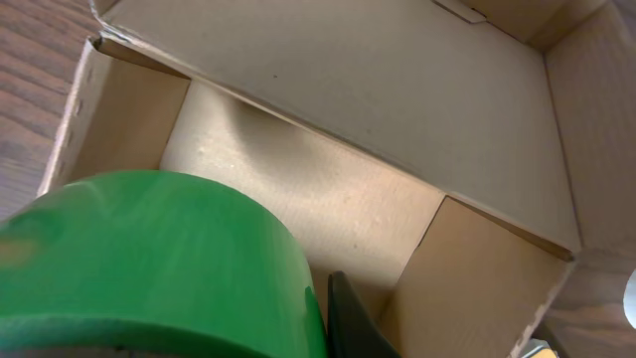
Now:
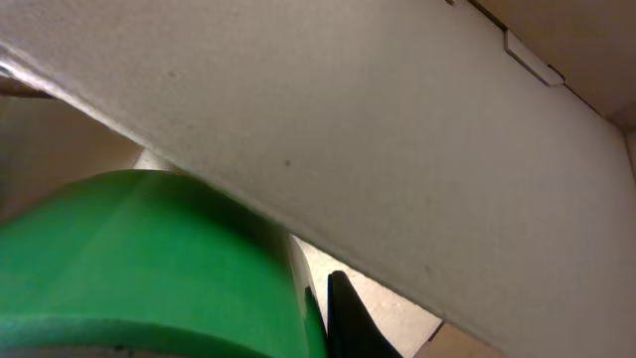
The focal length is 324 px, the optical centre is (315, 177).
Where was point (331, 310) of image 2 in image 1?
on the gripper
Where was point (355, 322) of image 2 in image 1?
on the gripper
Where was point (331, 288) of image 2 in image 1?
on the gripper
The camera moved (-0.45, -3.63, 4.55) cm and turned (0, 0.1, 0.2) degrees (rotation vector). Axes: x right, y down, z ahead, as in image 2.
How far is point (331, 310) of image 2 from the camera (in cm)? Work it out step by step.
In image 1: it moves with the camera, so can't triangulate
Depth by eye ~ 7.0 cm
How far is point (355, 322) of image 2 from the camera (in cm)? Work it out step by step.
In image 1: it moves with the camera, so can't triangulate
Depth by eye ~ 6.2 cm
